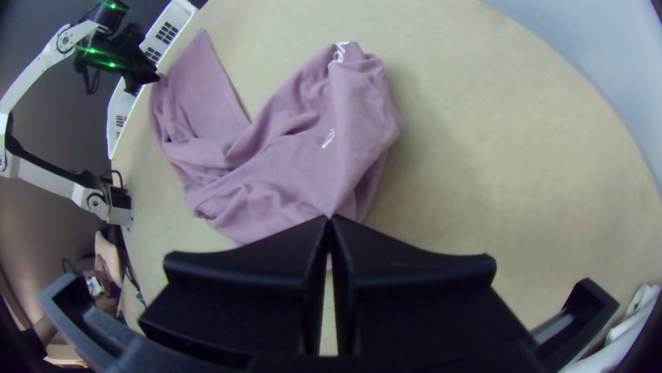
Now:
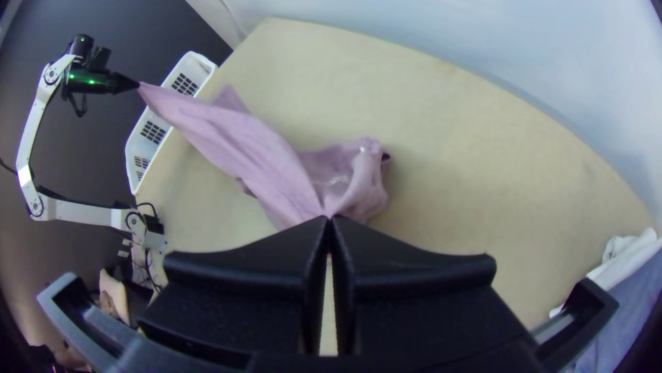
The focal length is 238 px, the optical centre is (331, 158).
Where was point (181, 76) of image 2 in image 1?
[167, 25]
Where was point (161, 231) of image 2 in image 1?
[128, 205]
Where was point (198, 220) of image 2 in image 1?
[159, 196]
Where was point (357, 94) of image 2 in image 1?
[360, 36]
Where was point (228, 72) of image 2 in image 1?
[207, 14]
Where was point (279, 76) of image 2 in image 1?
[260, 14]
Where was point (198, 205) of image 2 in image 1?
[160, 178]
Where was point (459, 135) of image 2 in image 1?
[510, 114]
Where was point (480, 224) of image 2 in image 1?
[520, 258]
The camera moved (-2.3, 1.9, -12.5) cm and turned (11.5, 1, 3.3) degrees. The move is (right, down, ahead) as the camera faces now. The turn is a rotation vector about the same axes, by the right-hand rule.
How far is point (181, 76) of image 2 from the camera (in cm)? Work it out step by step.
Match in image 1: (167, 25)
Lens distortion: too large to triangulate
Estimated depth ~ 87.6 cm
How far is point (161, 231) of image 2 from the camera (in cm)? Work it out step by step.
Match in image 1: (128, 205)
Lens distortion: too large to triangulate
Estimated depth ~ 46.2 cm
